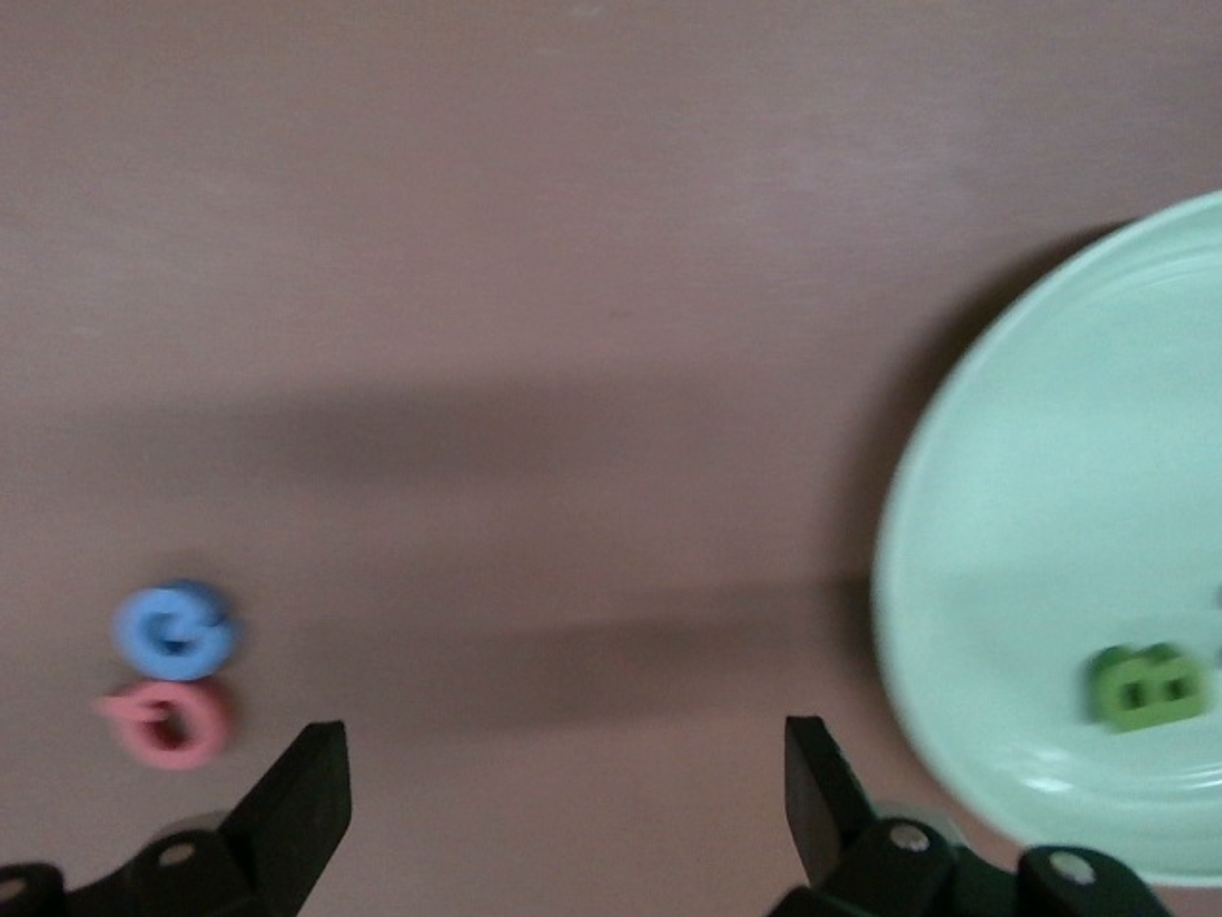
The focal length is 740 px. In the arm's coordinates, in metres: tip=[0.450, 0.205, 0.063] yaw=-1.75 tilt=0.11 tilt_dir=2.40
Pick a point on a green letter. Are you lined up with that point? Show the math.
Green letter: at (1154, 688)
Going straight down, the gripper lands at: (591, 606)
Offset right in the picture ≈ 0.171 m
Offset up in the picture ≈ -0.024 m
Picture right, in the arm's axes = (cos(yaw), sin(yaw)) = (cos(-1.75), sin(-1.75)) = (-0.178, -0.984)
Picture up, in the arm's axes = (-sin(yaw), cos(yaw)) = (0.984, -0.178)
Move = offset right * picture right + offset up * picture up = 0.171 * (-0.178, -0.984) + (-0.024) * (0.984, -0.178) = (-0.054, -0.164) m
Goal = tip + move = (0.450, 0.205) + (-0.054, -0.164) = (0.396, 0.041) m
Distance to move = sqrt((-0.054)^2 + (-0.164)^2) = 0.173 m
Lined up (within 0.02 m)? 0.173 >= 0.02, so no
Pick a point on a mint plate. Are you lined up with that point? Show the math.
Mint plate: at (1032, 575)
Going straight down, the gripper lands at: (591, 606)
Offset right in the picture ≈ 0.133 m
Offset up in the picture ≈ 0.011 m
Picture right, in the arm's axes = (cos(yaw), sin(yaw)) = (cos(-1.75), sin(-1.75)) = (-0.178, -0.984)
Picture up, in the arm's axes = (-sin(yaw), cos(yaw)) = (0.984, -0.178)
Move = offset right * picture right + offset up * picture up = 0.133 * (-0.178, -0.984) + 0.011 * (0.984, -0.178) = (-0.013, -0.133) m
Goal = tip + move = (0.450, 0.205) + (-0.013, -0.133) = (0.437, 0.072) m
Distance to move = sqrt((-0.013)^2 + (-0.133)^2) = 0.134 m
Lined up (within 0.02 m)? 0.134 >= 0.02, so no
